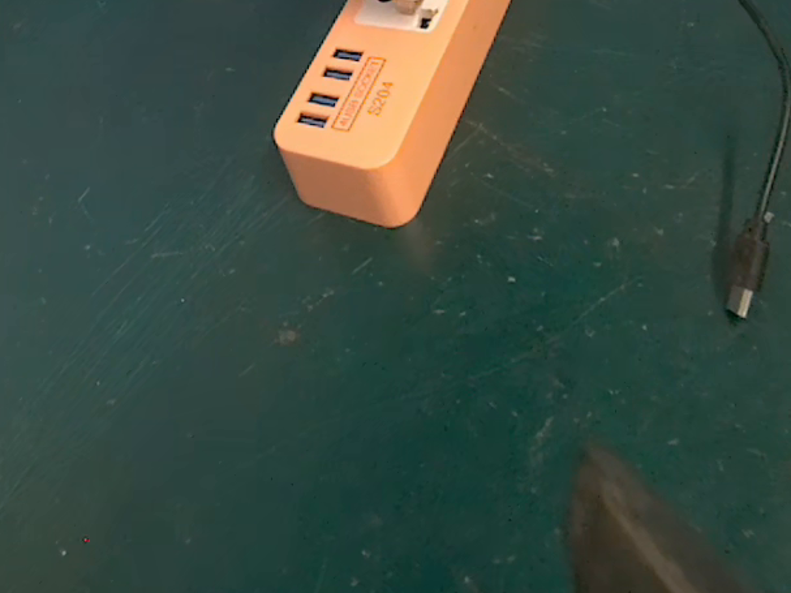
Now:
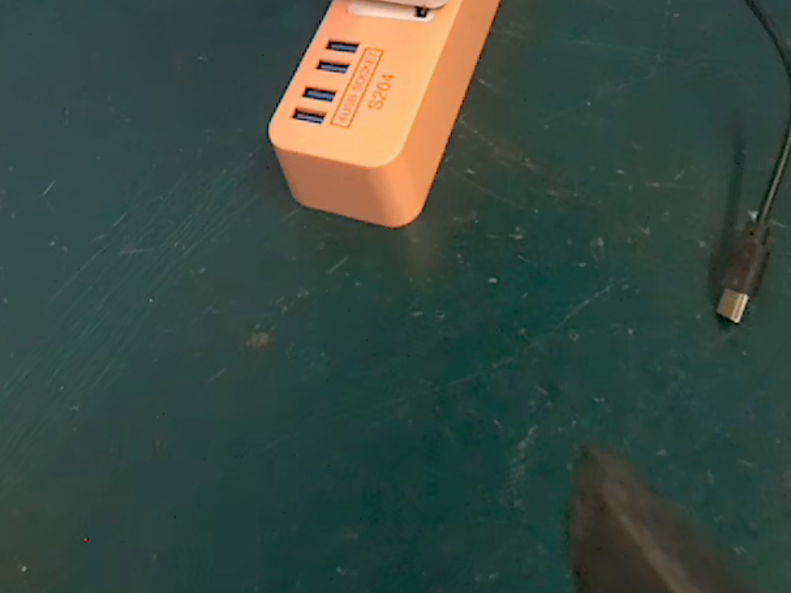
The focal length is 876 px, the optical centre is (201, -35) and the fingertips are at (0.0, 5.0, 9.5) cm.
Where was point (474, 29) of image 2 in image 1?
[477, 38]
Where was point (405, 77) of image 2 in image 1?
[405, 84]
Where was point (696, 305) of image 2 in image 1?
[708, 302]
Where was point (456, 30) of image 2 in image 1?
[458, 39]
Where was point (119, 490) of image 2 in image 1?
[153, 479]
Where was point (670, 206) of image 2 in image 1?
[683, 208]
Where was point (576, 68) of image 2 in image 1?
[593, 76]
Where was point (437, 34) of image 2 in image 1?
[438, 43]
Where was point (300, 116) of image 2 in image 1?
[304, 121]
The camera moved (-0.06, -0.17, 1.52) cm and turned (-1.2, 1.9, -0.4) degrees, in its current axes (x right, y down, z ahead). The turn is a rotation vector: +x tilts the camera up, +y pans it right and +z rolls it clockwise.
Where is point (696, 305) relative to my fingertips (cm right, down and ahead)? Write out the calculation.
In image 1: (708, 302)
Lens distortion: small
Without the rotation = (708, 302) rotated by (1.2, -1.9, 0.4) degrees = (664, 279)
Parallax in x = 664 − 696 = -32 px
Pixels from centre = 664 − 201 = 463 px
Depth = (focal length × move right − pixels from centre × move ahead) / parallax = (876 × (-0.06) − 463 × 1.52) / (-32) = (-52.56 − 703.76) / (-32) = -756.32 / (-32) = 23.6 cm
Right of the camera ≈ 13.3 cm
Down from the camera ≈ 8.5 cm
From the fingertips = (right, down, depth) − fingertips = (13.3, 8.5, 23.6) − (0.0, 5.0, 9.5) = (13.3, 3.5, 14.1) cm
Is that point where the fingertips would close? no
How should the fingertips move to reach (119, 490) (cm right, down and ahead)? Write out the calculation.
In image 1: (153, 479)
Lens distortion: small
Without the rotation = (153, 479) rotated by (1.2, -1.9, 0.4) degrees = (121, 455)
Parallax in y = 455 − 490 = -35 px
Pixels from centre = 455 − (-35) = 490 px
Depth = (focal length × move down − pixels from centre × move ahead) / parallax = (876 × (-0.17) − 490 × 1.52) / (-35) = (-148.92 − 744.8) / (-35) = -893.72 / (-35) = 25.5 cm
Right of the camera ≈ -2.4 cm
Down from the camera ≈ 14.2 cm
From the fingertips = (right, down, depth) − fingertips = (-2.4, 14.2, 25.5) − (0.0, 5.0, 9.5) = (-2.4, 9.2, 16.0) cm
Is that point where the fingertips would close? no
